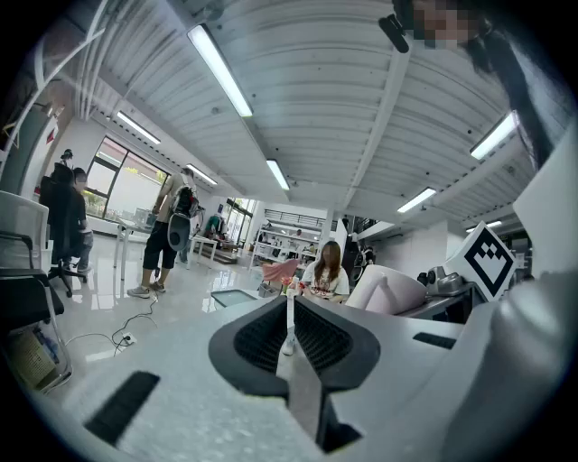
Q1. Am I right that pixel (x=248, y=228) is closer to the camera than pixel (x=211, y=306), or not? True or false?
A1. false

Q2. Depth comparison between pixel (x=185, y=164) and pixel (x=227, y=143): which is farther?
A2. pixel (x=185, y=164)

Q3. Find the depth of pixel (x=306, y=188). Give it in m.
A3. 3.83

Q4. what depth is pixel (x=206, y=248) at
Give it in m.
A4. 4.45

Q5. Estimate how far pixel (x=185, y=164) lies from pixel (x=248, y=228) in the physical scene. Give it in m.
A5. 3.23

